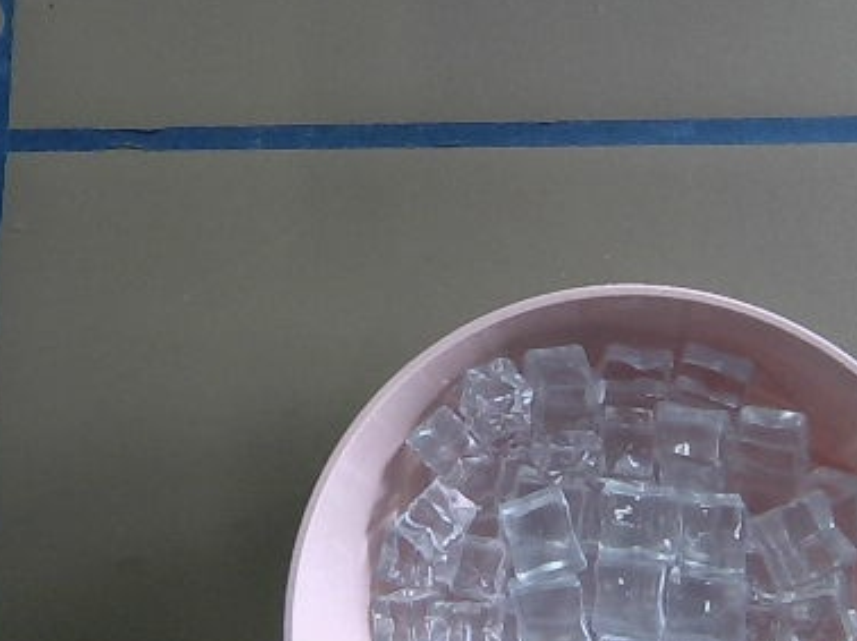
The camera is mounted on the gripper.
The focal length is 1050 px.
1. What is the camera-relative position of the ice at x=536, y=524, in cm, with the axes x right, y down, z forward?
(3.2, 8.3, 34.5)
